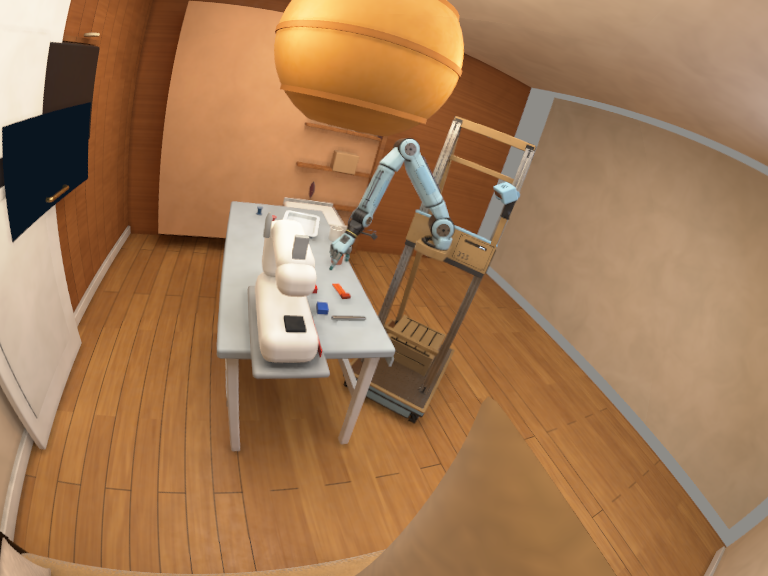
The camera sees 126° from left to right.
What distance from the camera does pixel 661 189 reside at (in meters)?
2.57

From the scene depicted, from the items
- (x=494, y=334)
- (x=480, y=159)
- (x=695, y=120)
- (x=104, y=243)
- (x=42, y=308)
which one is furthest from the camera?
(x=480, y=159)

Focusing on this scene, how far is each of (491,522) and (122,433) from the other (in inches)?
74.72

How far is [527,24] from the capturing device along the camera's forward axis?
1.68 metres

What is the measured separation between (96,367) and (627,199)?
4.74m

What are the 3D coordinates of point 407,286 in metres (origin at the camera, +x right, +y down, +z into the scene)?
(0.165, -0.011, 2.445)

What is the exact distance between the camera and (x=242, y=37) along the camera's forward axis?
7.069ft

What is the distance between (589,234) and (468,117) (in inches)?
75.13

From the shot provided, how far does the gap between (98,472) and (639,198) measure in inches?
184.72

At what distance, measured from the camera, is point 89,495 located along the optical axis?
1.00 meters

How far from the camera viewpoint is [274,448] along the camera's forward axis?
165.0cm

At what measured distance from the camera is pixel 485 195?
4.27 meters

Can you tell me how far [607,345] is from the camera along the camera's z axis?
3.13 meters

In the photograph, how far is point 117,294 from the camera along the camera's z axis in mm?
2190

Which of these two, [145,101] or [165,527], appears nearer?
[165,527]

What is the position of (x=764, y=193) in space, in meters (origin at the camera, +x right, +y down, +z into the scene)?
(3.187, -0.792, 1.571)

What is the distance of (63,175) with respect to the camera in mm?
1235

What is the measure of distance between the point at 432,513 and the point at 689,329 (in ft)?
10.91

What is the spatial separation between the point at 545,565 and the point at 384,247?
4.05m

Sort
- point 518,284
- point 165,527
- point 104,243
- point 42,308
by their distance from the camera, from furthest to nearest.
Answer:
point 518,284
point 104,243
point 42,308
point 165,527

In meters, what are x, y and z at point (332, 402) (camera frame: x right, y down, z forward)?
(-0.317, 0.706, 2.055)

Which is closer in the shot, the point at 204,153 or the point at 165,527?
the point at 165,527
